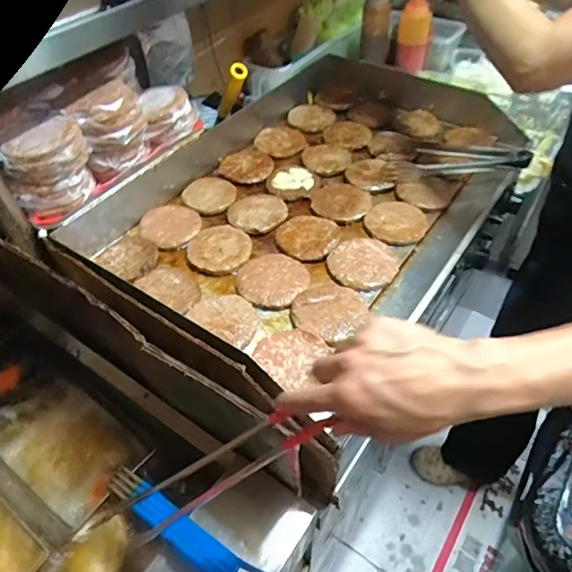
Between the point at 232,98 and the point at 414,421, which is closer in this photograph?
the point at 414,421

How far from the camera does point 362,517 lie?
4.224 ft

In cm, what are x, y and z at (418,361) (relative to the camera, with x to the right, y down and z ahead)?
(9.2, 5.2, 33.4)

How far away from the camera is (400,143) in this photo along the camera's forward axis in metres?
0.855

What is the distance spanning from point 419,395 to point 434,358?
0.092 feet

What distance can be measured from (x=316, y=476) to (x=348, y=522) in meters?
0.776

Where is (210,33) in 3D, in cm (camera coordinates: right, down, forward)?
(-16.9, -56.4, 108.3)

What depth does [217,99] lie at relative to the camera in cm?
91.4

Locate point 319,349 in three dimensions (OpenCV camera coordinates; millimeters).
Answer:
(42, 80, 609)

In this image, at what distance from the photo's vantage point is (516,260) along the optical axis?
1.698 m

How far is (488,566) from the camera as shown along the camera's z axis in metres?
1.210

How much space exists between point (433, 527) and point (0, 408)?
1.085 meters

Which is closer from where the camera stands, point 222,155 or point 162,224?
point 162,224

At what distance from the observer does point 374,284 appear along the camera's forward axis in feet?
2.254

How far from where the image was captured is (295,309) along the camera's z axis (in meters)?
0.652

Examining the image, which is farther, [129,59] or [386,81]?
[386,81]

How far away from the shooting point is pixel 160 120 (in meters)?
0.762

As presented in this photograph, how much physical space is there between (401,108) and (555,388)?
0.809 m

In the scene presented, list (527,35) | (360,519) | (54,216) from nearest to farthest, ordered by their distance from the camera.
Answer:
(527,35)
(54,216)
(360,519)

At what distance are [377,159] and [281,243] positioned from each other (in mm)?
276

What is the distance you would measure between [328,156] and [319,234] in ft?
0.696

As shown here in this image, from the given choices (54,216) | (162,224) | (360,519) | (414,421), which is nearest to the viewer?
(414,421)

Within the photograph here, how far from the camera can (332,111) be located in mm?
972
